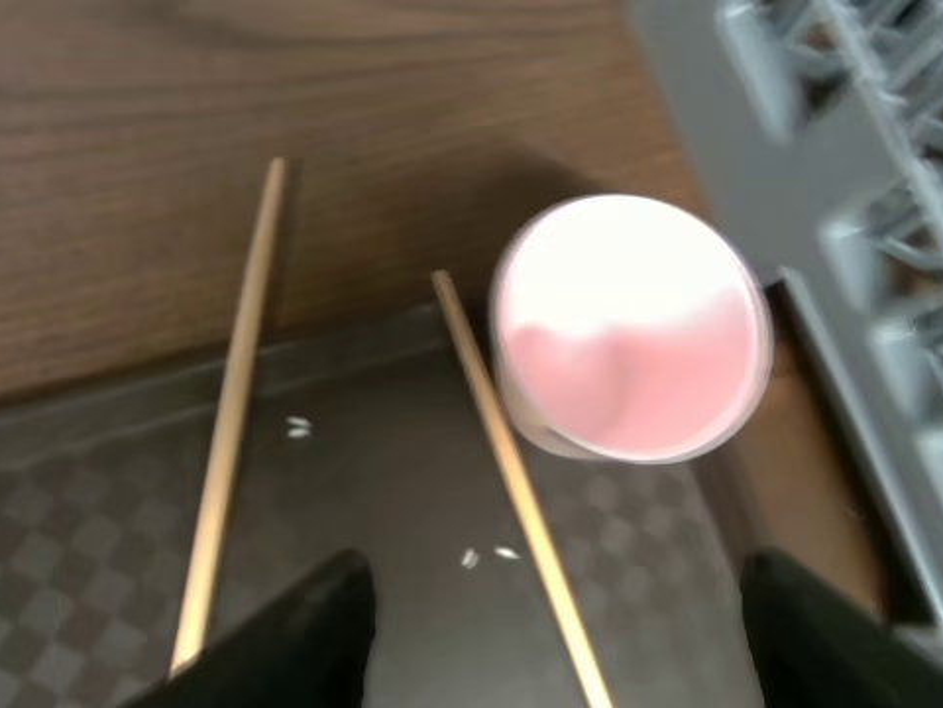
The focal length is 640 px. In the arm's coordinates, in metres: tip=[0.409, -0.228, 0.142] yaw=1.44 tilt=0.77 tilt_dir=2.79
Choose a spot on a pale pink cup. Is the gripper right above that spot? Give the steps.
Pale pink cup: at (627, 305)
Going straight down, the gripper lands at: (471, 558)
Gap right in the image ≈ 0.046 m
Gap up in the image ≈ 0.086 m
Image right, in the arm's axes = (cos(yaw), sin(yaw)) = (cos(1.44), sin(1.44)) = (0.130, 0.991)
Image up, in the arm's axes = (-sin(yaw), cos(yaw)) = (-0.991, 0.130)
Move = gap right × image right + gap up × image up = 0.046 × (0.130, 0.991) + 0.086 × (-0.991, 0.130) = (-0.079, 0.057) m
Goal = tip + move = (0.409, -0.228) + (-0.079, 0.057) = (0.330, -0.171) m
Length of the move = √((-0.079)² + 0.057²) = 0.097 m
Lined up (within 0.02 m)? 0.097 ≥ 0.02, so no
